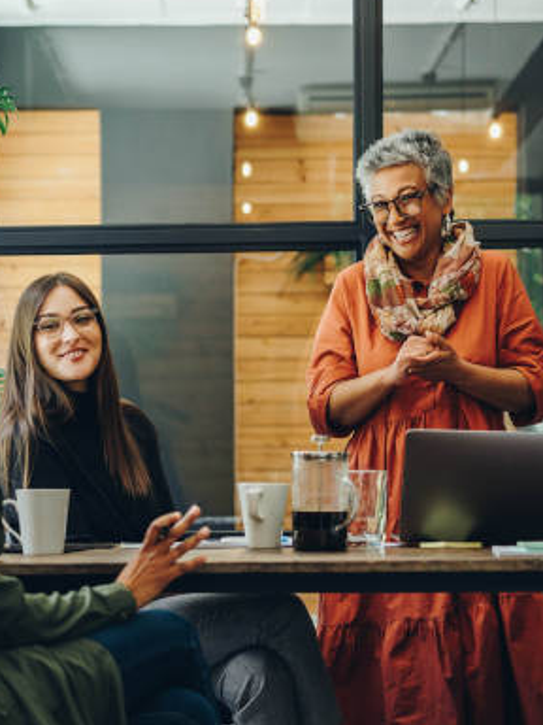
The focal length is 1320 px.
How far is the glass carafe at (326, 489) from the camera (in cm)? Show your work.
Edges: (322, 439), (322, 552)
Real span ≈ 18.8 cm
Span in pixels = 552 - 439 = 113 px
Distance = focal length · real span / span in pixels = 1320 · 18.8 / 113 = 219.6 cm
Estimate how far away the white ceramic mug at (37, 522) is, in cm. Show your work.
Edges: (37, 489), (37, 556)
Real span ≈ 11.4 cm
Span in pixels = 556 - 489 = 67 px
Distance = focal length · real span / span in pixels = 1320 · 11.4 / 67 = 224.6 cm
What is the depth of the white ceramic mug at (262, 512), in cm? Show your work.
Edges: (262, 482), (262, 549)
Real span ≈ 11.2 cm
Span in pixels = 549 - 482 = 67 px
Distance = focal length · real span / span in pixels = 1320 · 11.2 / 67 = 220.7 cm
